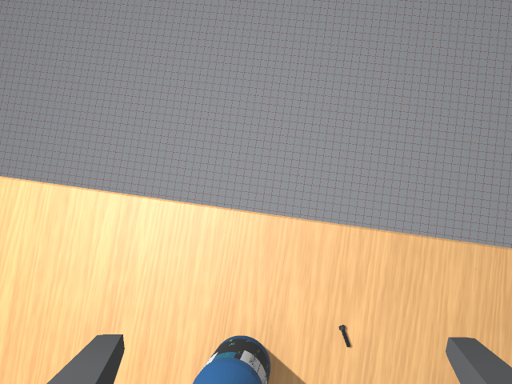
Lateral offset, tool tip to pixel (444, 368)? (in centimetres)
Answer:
right: 17.4 centimetres
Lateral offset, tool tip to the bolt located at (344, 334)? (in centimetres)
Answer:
right: 7.9 centimetres
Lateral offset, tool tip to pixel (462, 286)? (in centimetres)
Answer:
right: 19.3 centimetres
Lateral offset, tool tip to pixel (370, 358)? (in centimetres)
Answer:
right: 10.4 centimetres
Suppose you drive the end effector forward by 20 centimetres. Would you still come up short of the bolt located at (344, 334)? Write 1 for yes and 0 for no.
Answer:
1
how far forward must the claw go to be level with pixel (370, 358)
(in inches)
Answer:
approx. 9.3 inches
